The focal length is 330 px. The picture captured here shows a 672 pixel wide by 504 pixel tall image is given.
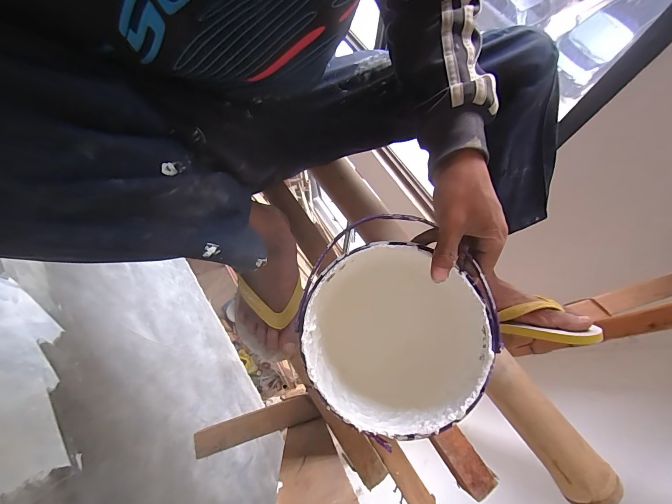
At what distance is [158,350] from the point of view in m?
0.947

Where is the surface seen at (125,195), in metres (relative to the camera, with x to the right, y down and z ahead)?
(-0.130, -0.035, 0.204)

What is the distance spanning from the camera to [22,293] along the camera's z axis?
57.6 cm

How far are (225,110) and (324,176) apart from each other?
0.904 ft

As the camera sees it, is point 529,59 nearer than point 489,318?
No

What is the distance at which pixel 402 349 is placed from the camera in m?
0.447

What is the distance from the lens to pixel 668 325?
1.516 feet

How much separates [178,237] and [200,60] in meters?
0.131

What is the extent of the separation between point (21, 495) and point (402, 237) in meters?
0.594

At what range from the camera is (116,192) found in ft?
0.649

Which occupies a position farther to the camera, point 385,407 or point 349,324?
point 349,324

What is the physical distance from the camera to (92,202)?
188 mm

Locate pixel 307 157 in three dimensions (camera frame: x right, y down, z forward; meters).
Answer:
(-0.044, -0.145, 0.510)

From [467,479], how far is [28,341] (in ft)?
2.294

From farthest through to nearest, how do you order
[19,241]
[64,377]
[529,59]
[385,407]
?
1. [64,377]
2. [529,59]
3. [385,407]
4. [19,241]

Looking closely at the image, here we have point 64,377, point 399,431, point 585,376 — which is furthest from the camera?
point 585,376

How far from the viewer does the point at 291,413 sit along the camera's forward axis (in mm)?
519

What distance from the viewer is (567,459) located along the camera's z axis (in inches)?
17.96

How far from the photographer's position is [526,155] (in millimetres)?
506

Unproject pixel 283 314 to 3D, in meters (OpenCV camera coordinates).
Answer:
(-0.074, 0.088, 0.465)

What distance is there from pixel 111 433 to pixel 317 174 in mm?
585

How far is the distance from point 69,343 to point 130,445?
0.729 ft

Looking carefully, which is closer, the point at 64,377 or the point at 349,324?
the point at 349,324
